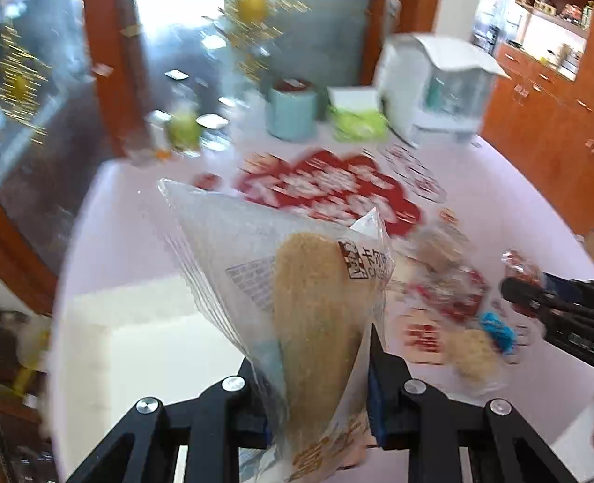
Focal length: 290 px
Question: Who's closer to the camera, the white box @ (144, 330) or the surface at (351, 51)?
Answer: white box @ (144, 330)

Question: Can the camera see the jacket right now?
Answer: No

